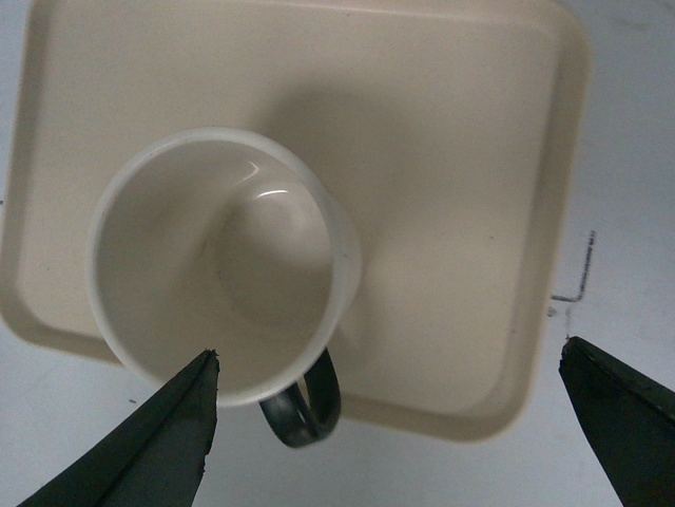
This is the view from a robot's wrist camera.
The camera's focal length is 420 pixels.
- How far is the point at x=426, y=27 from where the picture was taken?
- About 21.2 centimetres.
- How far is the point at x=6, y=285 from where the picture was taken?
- About 25.9 centimetres.
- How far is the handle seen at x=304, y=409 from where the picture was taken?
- About 16.1 centimetres.
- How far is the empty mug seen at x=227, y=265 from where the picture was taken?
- About 23.2 centimetres.
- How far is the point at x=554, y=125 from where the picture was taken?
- About 20.1 centimetres.
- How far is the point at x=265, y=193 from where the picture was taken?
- About 22.8 centimetres.
